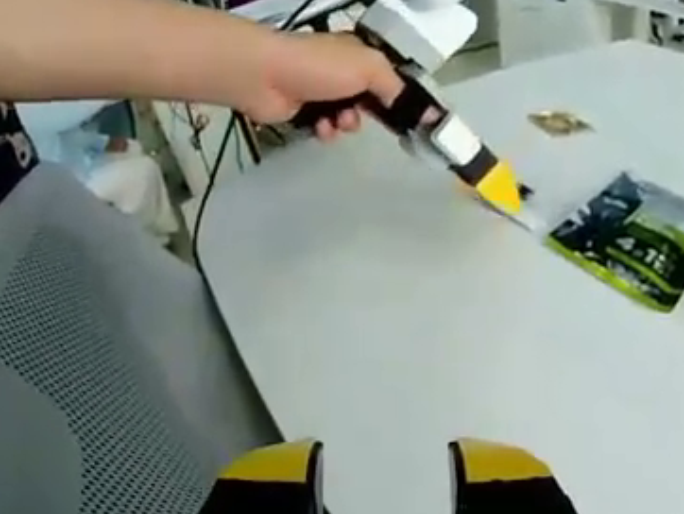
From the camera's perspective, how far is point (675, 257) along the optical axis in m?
0.225

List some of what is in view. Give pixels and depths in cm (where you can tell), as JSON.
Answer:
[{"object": "grey mesh chair", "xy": [23, 390]}, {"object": "dark packet", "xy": [633, 237], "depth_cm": 25.4}]

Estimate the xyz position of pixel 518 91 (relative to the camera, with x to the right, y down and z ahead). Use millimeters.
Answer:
(264, -258, 534)

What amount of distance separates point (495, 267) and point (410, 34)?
0.173 m

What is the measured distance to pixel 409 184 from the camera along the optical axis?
0.387 metres

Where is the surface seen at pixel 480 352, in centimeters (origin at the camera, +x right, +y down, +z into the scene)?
(8.2, 5.7, 22.4)

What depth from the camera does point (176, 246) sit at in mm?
1646

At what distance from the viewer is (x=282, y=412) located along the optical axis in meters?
0.227

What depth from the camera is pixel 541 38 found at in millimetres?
2280

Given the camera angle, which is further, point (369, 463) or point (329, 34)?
point (329, 34)

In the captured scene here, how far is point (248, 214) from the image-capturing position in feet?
1.371

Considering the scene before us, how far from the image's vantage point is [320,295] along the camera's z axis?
0.976 ft

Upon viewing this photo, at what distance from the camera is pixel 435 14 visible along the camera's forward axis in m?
0.221

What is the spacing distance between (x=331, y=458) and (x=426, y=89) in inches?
9.06

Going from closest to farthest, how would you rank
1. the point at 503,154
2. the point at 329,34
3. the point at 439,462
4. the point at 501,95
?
the point at 439,462, the point at 329,34, the point at 503,154, the point at 501,95

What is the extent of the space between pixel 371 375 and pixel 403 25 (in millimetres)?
220

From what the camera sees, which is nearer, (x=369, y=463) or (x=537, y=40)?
(x=369, y=463)

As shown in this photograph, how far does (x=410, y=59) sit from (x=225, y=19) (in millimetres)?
121
